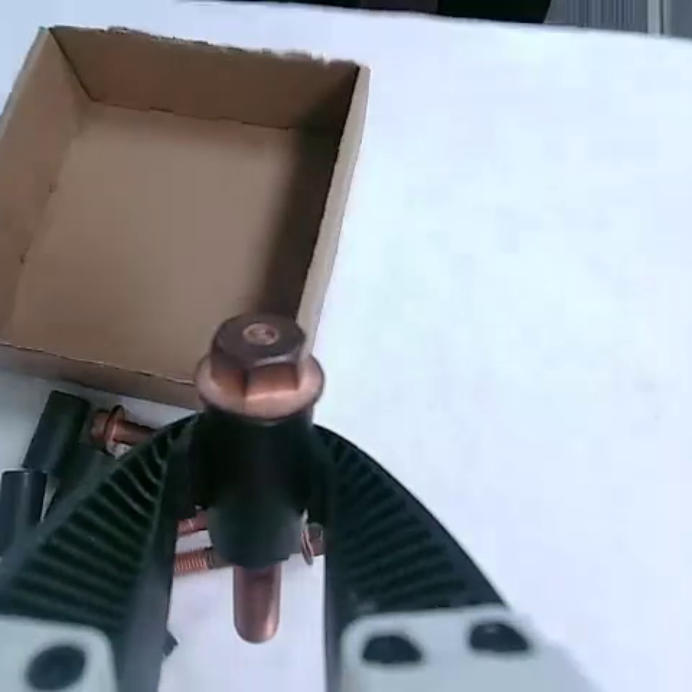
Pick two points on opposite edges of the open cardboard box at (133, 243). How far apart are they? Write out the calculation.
True size ≈ 15.7 cm
Endpoints: (102, 388), (178, 41)
Size in pixels = √((178 - 102)² + (388 - 41)²) = 355 px
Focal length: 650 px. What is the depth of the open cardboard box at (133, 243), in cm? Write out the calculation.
Distance from the camera = focal length × true size / size in pixels = 650 × 15.7 / 355 = 28.7 cm
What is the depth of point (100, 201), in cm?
32.1
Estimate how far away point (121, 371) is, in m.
0.24
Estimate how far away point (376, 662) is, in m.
0.07
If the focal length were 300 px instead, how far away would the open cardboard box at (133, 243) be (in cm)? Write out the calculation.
Distance from the camera = focal length × true size / size in pixels = 300 × 15.7 / 355 = 13.3 cm
